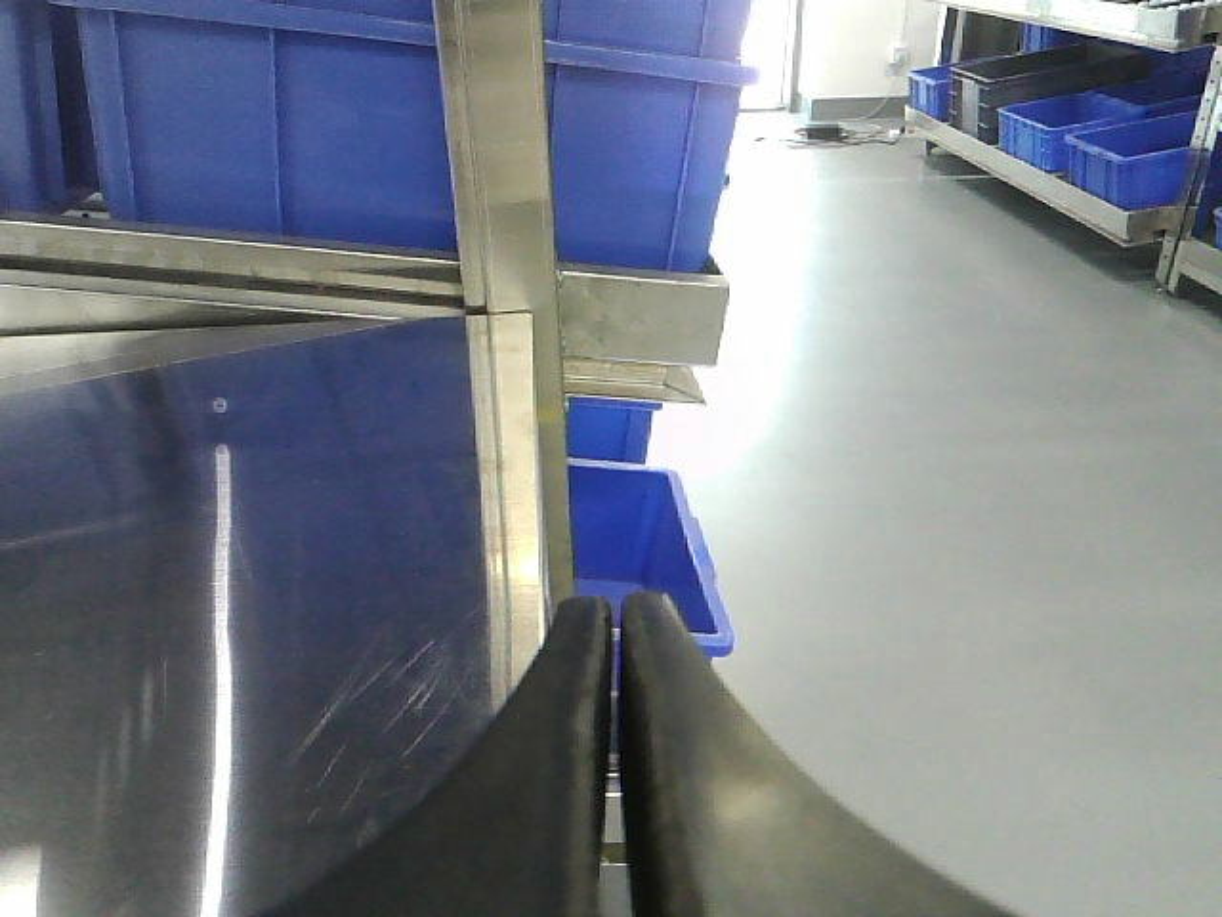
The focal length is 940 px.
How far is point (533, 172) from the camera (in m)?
0.605
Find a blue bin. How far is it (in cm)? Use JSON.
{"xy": [638, 539], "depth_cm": 109.4}
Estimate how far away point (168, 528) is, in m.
0.418
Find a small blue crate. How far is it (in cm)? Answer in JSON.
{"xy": [1131, 163], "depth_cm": 259.9}
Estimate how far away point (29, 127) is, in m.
0.670
